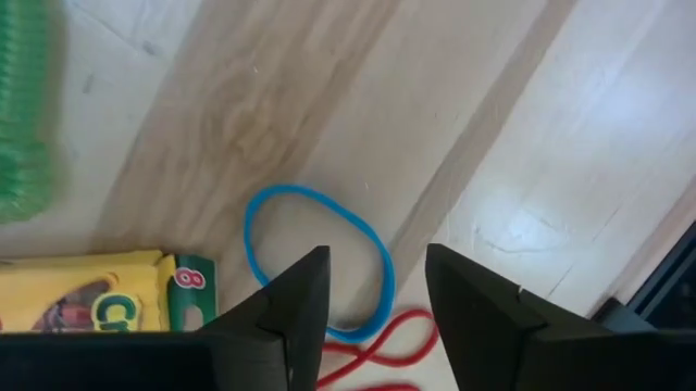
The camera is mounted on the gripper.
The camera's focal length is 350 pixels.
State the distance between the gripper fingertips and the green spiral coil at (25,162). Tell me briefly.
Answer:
The green spiral coil at (25,162) is 4.0 inches away.
